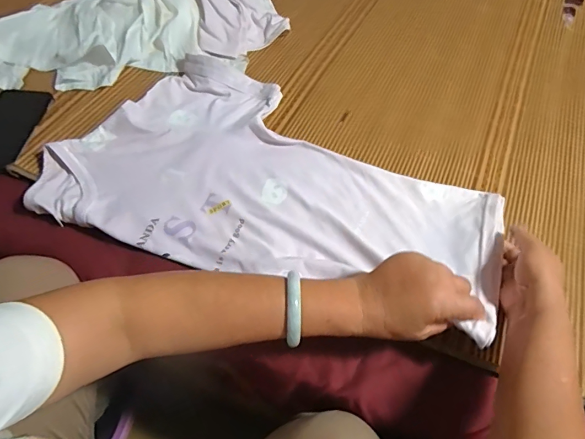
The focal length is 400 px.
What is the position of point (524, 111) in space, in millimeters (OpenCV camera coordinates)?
(420, -196, 684)

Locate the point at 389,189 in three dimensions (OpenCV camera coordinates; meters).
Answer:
(0.142, -0.043, 0.567)

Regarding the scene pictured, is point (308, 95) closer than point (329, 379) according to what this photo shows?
No

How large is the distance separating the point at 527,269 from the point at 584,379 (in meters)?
0.133

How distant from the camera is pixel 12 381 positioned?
0.275 m

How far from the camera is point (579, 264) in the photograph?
507 mm

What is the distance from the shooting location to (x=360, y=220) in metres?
0.541

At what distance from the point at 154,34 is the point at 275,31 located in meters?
0.217

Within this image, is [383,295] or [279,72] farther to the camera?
[279,72]

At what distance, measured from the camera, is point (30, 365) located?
283 millimetres

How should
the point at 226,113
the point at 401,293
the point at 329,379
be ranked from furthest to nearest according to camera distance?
the point at 226,113 → the point at 329,379 → the point at 401,293

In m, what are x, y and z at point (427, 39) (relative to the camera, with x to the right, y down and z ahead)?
(0.277, -0.368, 0.794)

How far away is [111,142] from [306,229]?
12.55 inches

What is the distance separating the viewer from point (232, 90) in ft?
2.198

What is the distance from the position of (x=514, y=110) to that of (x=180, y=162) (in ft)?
1.903

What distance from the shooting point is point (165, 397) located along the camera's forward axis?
79.6 centimetres

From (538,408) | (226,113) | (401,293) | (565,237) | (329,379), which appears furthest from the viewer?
(226,113)

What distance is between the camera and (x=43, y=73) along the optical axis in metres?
0.711

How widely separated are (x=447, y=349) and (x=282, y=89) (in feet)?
1.602

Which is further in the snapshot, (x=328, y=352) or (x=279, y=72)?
(x=279, y=72)

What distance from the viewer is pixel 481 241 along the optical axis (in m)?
0.493

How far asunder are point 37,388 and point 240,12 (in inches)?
26.24

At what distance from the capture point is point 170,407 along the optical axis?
0.793 m
